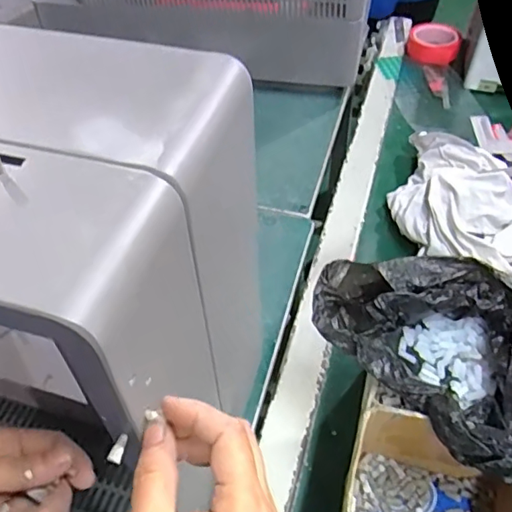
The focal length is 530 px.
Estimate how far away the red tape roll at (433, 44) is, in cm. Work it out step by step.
Edge pixels: (406, 44), (460, 44)
True size: about 10.3 cm
Size in the image = 460 - 406 = 54 px
Depth = focal length * true size / size in the image = 530 * 10.3 / 54 = 101.1 cm
